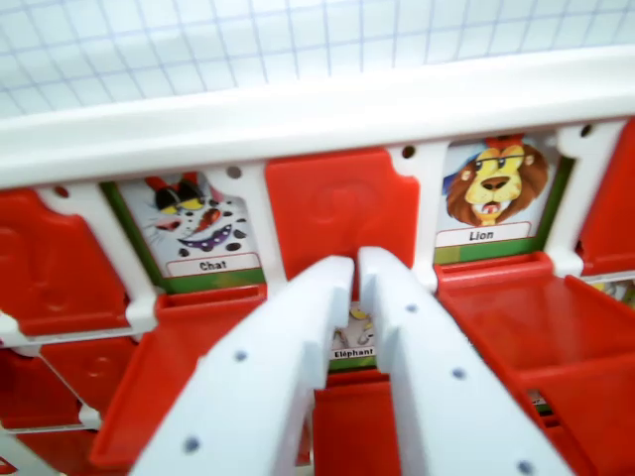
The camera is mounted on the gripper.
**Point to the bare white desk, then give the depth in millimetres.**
not in view

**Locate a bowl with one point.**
no bowl visible

**Point to a white-framed board game.**
<327, 114>

**camera to pixel <246, 298> distance pls**
79 mm

**Give me the range from the camera to pixel <334, 133>.**
55 mm

